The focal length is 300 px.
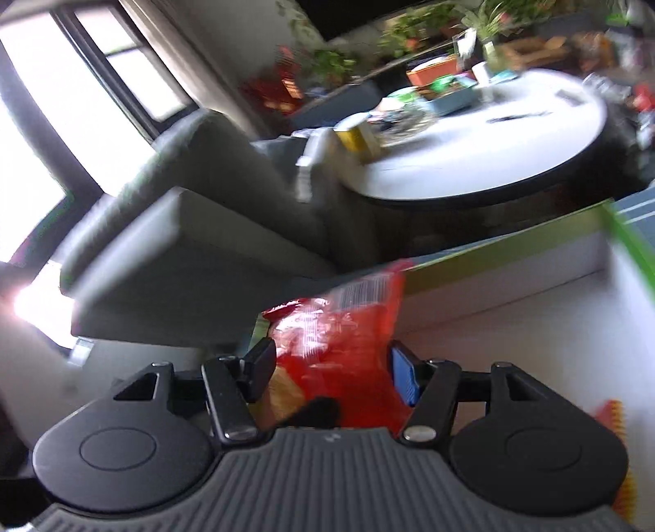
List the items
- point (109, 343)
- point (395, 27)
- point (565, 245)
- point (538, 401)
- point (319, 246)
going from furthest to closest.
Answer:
point (395, 27)
point (109, 343)
point (319, 246)
point (565, 245)
point (538, 401)

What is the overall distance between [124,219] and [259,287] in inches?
10.23

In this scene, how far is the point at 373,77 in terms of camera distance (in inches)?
70.11

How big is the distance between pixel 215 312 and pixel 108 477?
568 millimetres

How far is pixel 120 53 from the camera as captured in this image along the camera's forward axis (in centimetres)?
121.2

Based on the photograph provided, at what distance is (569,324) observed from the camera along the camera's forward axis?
6.58 inches

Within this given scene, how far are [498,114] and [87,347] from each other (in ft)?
4.64

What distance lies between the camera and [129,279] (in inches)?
14.90

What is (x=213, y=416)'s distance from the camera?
0.06m

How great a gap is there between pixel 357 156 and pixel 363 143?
0.05 metres

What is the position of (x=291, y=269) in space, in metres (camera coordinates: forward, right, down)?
(0.513, -0.066, -0.006)

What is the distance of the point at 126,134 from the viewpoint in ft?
4.21

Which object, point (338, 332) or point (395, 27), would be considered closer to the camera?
point (338, 332)

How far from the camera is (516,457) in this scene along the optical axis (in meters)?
0.04

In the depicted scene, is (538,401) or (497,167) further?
(497,167)

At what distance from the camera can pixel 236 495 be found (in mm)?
38

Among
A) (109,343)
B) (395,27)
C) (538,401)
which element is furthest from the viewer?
(395,27)

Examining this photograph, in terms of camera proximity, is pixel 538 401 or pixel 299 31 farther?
pixel 299 31

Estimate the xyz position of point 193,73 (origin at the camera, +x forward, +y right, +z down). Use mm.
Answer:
(1599, -941, -1360)

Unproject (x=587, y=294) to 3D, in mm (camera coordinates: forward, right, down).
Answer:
(170, 196, 17)

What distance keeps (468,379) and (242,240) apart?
1.251 ft

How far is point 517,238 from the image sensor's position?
173 millimetres

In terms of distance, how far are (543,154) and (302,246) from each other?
0.50 m
